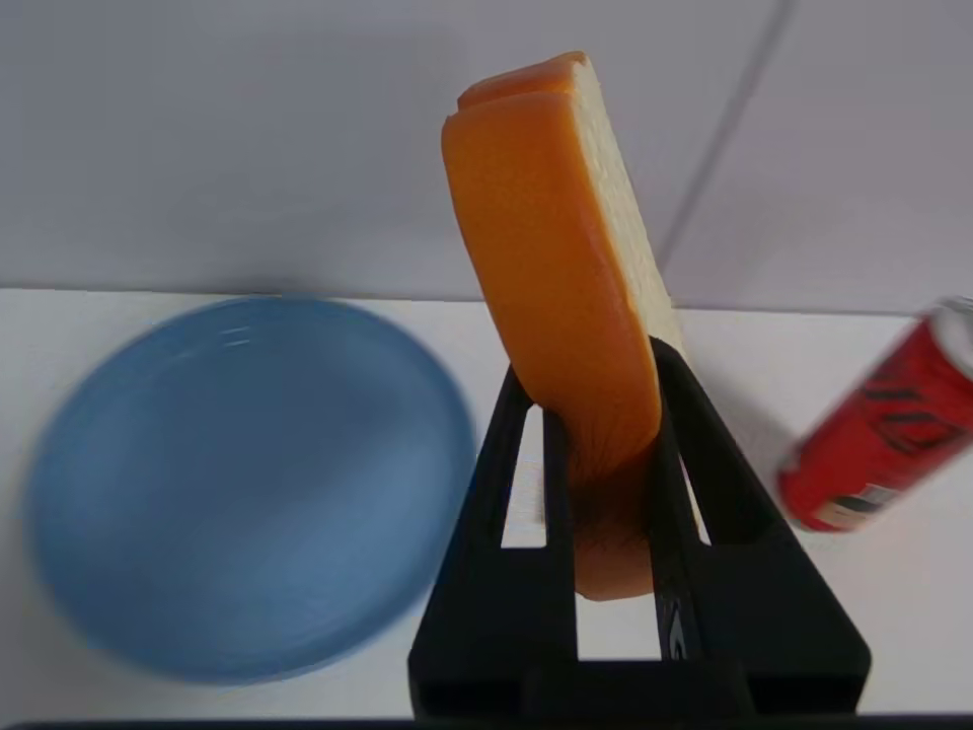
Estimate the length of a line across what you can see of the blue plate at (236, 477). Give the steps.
Physical size: about 20.2 cm
Edges: (178, 677), (310, 297)
Size in pixels = sqrt((310 - 178)^2 + (677 - 297)^2) = 402 px
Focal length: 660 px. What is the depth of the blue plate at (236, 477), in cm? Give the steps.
Distance = focal length * physical size / size in pixels = 660 * 20.2 / 402 = 33.2 cm
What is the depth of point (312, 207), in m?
0.352
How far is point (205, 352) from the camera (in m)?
0.355
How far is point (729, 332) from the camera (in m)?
0.456
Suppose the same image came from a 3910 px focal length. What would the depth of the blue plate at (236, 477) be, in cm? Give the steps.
Distance = focal length * physical size / size in pixels = 3910 * 20.2 / 402 = 196.5 cm
